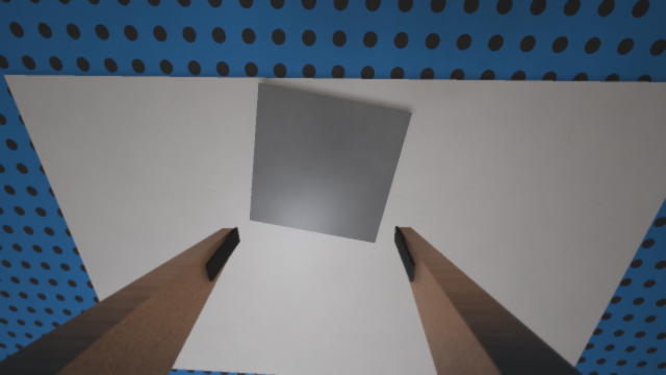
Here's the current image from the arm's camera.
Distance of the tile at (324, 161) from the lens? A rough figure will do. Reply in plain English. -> Roughly 19 centimeters.
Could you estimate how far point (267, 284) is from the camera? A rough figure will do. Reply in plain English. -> Somewhere near 23 centimeters.
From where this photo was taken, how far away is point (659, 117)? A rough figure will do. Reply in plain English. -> Looks like 17 centimeters.
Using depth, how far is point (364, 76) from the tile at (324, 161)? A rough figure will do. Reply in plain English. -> approx 7 centimeters
